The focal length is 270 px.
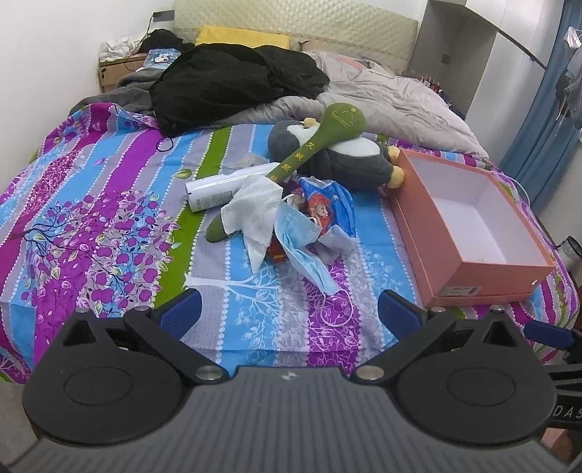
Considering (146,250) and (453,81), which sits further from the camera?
(453,81)

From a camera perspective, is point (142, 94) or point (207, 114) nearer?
point (207, 114)

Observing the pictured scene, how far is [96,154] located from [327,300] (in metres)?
0.68

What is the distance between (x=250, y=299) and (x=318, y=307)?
0.337ft

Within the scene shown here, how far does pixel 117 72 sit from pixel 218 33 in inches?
29.51

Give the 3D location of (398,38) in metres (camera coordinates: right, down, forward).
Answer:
(0.854, -1.496, 1.628)

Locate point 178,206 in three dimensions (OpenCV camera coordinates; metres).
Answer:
(-0.224, -0.047, 0.519)

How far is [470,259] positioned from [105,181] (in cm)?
86.5

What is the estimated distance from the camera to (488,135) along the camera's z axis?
5.940ft

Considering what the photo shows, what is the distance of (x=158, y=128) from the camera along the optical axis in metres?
0.69

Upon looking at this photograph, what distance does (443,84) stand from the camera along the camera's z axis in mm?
1880

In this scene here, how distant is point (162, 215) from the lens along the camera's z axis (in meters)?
0.48

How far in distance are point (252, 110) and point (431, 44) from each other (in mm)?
1963

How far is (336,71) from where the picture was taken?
110.7 cm

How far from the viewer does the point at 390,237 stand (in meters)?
0.53

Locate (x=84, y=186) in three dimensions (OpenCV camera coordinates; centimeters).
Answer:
(-48.7, -10.1, 50.6)

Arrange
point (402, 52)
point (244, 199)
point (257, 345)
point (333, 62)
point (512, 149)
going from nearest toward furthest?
1. point (257, 345)
2. point (244, 199)
3. point (333, 62)
4. point (402, 52)
5. point (512, 149)

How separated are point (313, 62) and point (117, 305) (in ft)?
3.73

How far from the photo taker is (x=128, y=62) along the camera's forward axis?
1330 mm

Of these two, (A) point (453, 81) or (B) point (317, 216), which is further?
(A) point (453, 81)

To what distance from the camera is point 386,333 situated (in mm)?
375

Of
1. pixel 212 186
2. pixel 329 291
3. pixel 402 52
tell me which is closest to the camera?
pixel 329 291

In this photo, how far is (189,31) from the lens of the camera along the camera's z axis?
1.51m
